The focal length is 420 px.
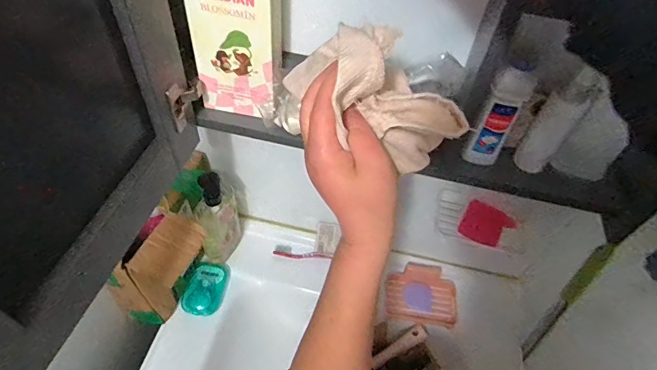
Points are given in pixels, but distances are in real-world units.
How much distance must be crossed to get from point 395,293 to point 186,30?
53.5 cm

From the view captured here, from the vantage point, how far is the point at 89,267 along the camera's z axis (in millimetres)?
393

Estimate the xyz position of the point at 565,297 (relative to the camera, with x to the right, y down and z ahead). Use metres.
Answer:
(0.338, 0.160, 0.604)

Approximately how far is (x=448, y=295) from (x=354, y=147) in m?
0.516

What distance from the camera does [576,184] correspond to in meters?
0.494

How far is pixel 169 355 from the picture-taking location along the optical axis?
660 millimetres

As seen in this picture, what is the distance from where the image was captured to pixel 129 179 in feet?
1.453

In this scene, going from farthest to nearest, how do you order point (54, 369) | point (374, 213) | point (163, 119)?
point (54, 369), point (163, 119), point (374, 213)

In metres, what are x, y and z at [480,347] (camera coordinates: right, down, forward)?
(0.255, 0.273, 0.707)

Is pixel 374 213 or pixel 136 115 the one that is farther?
pixel 136 115

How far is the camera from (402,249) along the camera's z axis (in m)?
0.777

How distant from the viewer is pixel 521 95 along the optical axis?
1.420 ft

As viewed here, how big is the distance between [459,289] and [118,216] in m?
0.576

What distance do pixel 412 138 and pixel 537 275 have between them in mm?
515

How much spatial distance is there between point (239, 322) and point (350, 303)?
442 mm

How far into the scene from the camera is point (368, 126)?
0.343 metres

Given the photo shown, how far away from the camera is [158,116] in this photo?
458 mm

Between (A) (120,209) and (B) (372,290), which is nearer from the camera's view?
(B) (372,290)

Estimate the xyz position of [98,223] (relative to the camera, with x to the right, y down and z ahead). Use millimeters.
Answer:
(-226, 38, 411)

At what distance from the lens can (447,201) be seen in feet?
2.087

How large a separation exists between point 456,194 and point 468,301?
227 mm

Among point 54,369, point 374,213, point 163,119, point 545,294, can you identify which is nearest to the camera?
point 374,213
